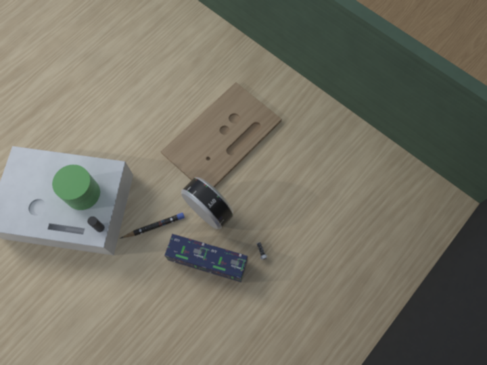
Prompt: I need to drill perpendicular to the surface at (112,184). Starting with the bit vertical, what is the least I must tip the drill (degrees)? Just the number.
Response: 0

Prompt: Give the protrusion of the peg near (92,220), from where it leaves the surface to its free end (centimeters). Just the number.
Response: 4

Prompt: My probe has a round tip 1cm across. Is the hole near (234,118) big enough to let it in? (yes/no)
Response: Yes

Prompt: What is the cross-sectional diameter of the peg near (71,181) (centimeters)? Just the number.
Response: 5

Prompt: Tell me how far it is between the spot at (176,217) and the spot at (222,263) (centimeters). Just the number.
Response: 12

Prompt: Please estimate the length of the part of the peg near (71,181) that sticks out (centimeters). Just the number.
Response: 5

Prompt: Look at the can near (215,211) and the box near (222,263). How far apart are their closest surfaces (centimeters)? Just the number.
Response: 3

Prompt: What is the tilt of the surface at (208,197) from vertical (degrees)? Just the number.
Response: 81

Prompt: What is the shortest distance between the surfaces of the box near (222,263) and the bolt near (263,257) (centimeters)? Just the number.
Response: 2

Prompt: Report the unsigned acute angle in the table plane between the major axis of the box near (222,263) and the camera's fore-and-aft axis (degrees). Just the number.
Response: 73

